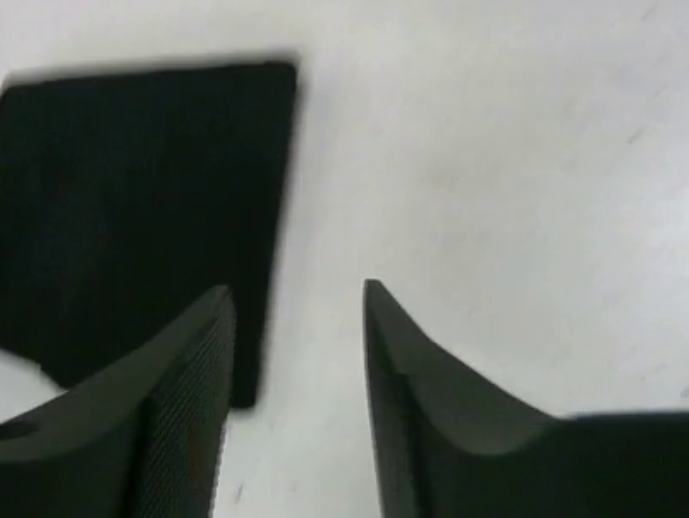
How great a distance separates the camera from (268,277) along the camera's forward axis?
307 mm

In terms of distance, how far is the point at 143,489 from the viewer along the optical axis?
0.080m

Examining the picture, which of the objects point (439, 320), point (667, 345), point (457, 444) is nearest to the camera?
point (457, 444)

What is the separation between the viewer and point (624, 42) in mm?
248

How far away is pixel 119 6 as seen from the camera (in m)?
0.393

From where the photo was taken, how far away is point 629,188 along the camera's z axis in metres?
0.240

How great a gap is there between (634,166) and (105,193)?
25.7 cm

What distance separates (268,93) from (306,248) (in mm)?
78

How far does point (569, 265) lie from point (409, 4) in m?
0.135

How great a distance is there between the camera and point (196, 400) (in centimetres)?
11.0

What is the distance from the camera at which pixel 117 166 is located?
0.354 meters

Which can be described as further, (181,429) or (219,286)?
(219,286)

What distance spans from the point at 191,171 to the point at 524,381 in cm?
18.7

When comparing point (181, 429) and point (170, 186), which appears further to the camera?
point (170, 186)

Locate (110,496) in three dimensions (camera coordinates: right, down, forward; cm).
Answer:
(-2.4, 2.4, 6.9)

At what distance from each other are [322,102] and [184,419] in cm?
23.0

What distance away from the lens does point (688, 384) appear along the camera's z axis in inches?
8.83

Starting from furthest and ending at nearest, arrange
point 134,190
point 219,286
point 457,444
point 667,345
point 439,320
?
point 134,190 → point 219,286 → point 439,320 → point 667,345 → point 457,444

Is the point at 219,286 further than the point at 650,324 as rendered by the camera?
Yes

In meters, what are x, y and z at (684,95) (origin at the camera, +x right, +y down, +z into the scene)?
(0.119, -0.057, 0.236)

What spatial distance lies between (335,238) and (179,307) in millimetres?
87

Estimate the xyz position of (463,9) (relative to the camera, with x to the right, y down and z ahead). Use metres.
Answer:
(0.050, -0.106, 0.281)

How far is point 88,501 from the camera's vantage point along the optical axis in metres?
0.062
